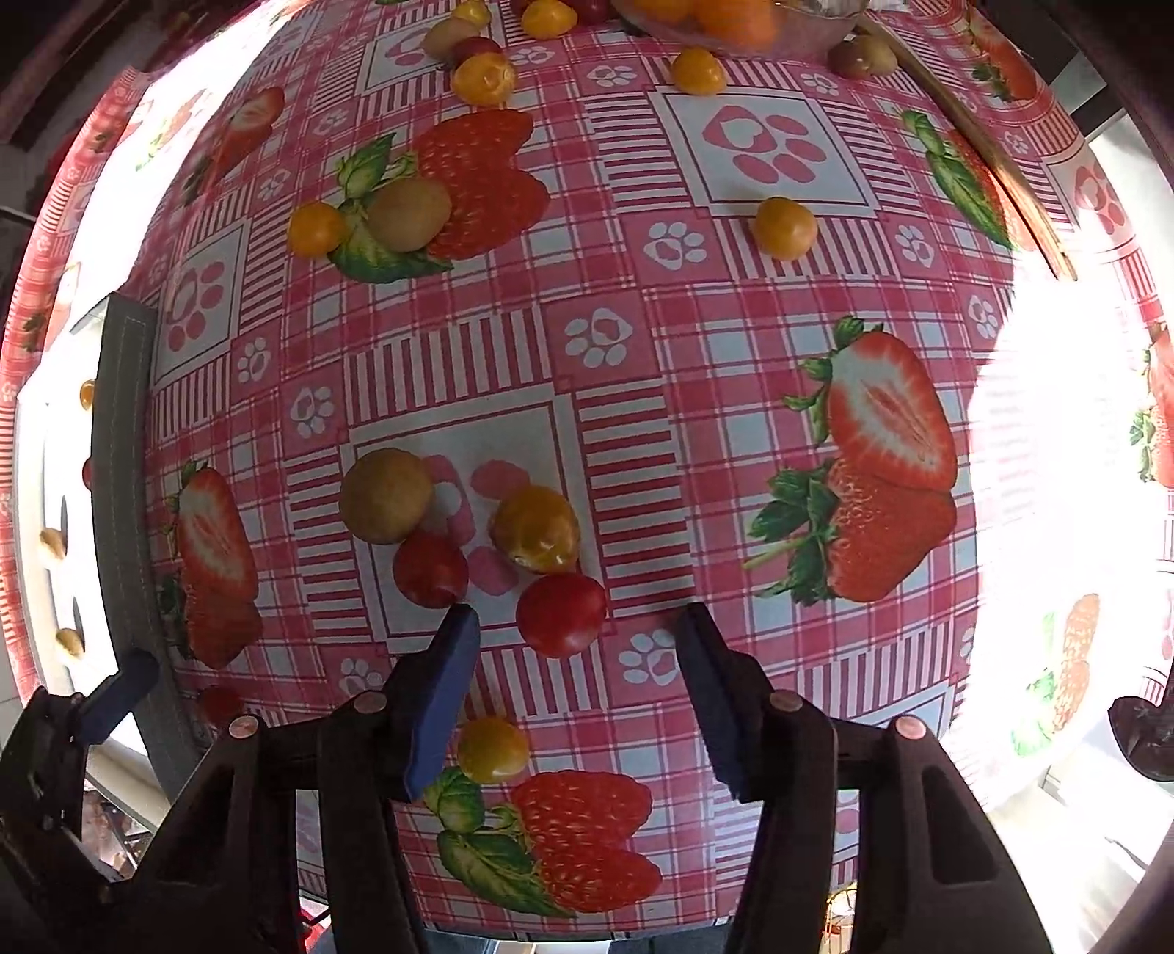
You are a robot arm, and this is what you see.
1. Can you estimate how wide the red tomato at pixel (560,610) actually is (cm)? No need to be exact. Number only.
2
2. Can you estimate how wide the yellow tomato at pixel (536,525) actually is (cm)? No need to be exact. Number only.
2
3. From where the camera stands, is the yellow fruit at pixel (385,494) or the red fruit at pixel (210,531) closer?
yellow fruit
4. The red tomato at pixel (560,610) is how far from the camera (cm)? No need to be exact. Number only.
11
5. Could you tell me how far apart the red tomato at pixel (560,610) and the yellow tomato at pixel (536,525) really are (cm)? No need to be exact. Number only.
2
